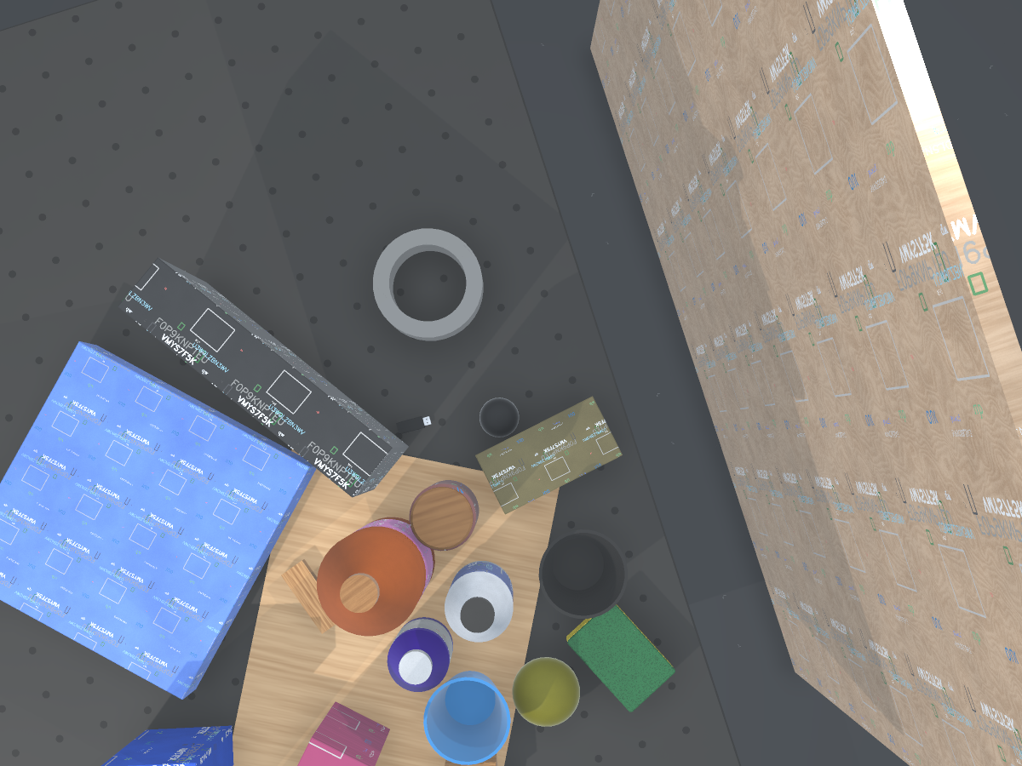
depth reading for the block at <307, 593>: 142 cm
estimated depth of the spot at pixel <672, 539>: 231 cm
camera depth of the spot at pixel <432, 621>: 142 cm
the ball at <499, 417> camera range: 141 cm
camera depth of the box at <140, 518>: 138 cm
